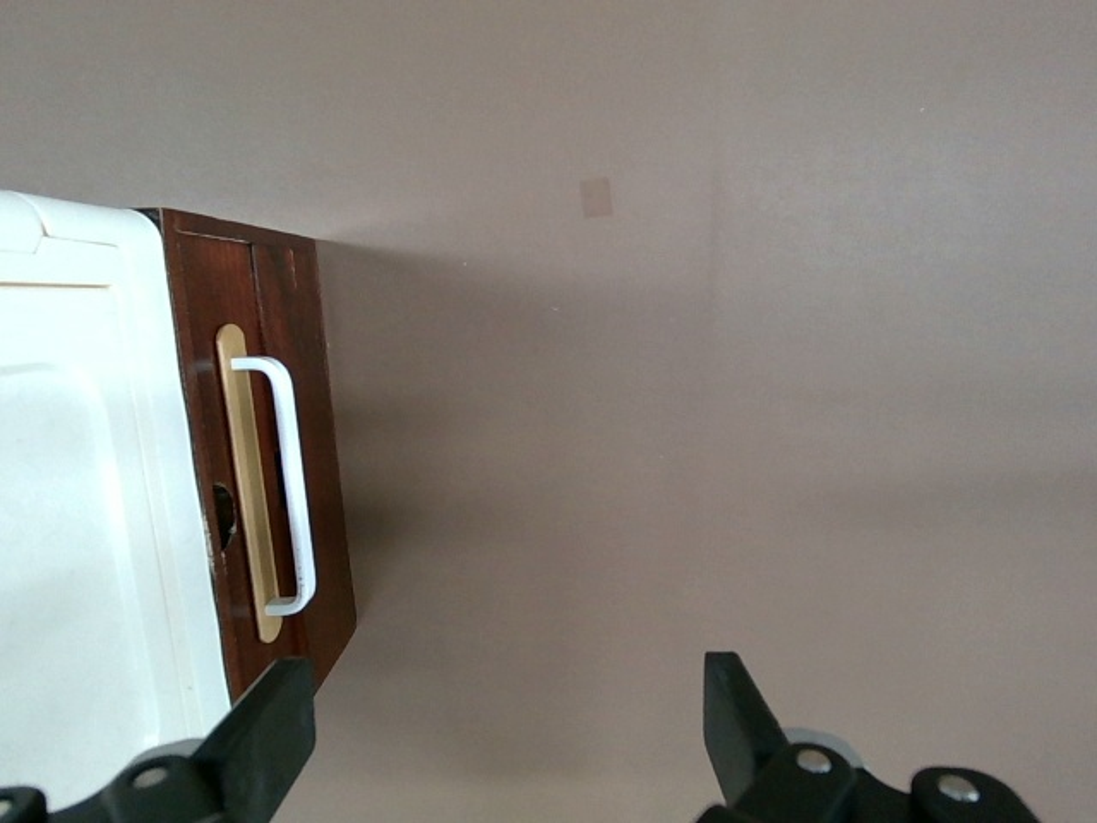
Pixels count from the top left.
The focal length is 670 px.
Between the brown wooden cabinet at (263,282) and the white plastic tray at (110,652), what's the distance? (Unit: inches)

9.8

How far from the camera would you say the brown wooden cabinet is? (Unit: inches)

17.7

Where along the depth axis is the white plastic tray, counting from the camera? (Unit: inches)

11.8

